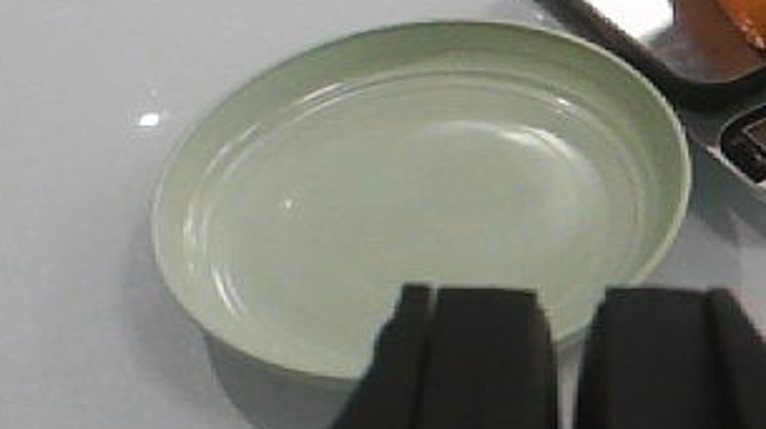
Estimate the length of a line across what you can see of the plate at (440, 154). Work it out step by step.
Physical size ≈ 19.4 cm
Edges: (153, 245), (683, 142)
Size in the image = √((683 − 153)² + (245 − 142)²) = 540 px
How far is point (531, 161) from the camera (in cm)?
49.1
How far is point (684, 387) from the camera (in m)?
0.098
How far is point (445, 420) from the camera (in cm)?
9.2
